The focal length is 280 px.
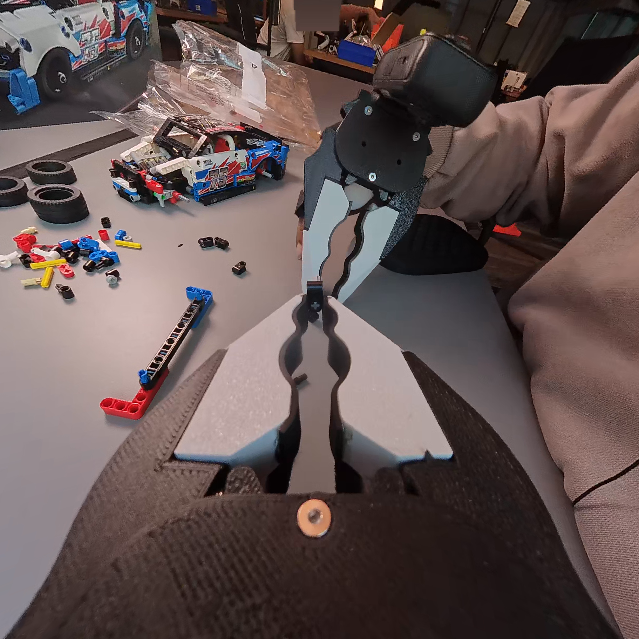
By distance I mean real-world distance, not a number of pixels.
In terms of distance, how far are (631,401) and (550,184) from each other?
270 millimetres

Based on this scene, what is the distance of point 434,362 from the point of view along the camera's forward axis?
10.17 inches

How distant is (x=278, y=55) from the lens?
2197 millimetres

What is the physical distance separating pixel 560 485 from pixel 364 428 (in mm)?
225

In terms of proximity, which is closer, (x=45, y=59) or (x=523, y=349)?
(x=523, y=349)

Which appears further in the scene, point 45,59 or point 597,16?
point 597,16

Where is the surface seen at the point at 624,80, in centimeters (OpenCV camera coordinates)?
(27.9, -21.9, 26.8)

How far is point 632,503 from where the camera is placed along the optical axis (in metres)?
0.150

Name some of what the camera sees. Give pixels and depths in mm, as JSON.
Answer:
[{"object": "car model", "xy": [202, 163], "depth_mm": 351}, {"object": "table", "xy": [71, 461], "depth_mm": 151}, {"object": "long beam assembly", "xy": [169, 349], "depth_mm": 197}]

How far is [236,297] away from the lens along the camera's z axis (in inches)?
10.41

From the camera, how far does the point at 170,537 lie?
46mm

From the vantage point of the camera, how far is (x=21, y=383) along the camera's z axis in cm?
17.3

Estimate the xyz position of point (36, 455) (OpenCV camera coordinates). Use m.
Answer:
(-0.154, 0.074, 0.150)

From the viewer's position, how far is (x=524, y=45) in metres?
4.433

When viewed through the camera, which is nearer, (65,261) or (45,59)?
(65,261)

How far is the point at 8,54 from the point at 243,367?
1.965 ft

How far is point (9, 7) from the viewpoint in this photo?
13.93 inches

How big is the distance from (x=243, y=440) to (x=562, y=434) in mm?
233
